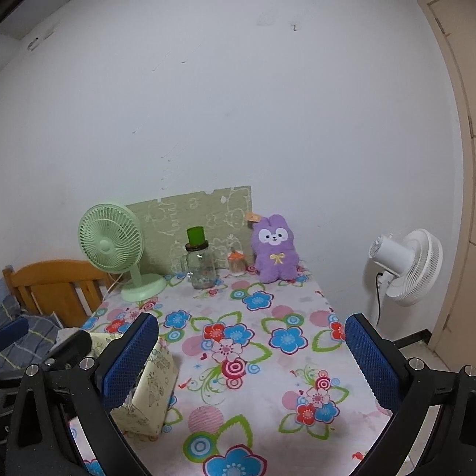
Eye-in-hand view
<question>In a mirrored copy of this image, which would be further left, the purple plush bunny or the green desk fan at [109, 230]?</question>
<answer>The purple plush bunny.</answer>
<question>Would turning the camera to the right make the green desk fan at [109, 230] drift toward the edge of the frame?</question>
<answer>Yes.</answer>
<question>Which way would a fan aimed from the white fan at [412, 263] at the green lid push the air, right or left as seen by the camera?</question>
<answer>Left.</answer>
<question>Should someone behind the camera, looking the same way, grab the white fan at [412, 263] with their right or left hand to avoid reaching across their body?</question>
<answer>Right.</answer>
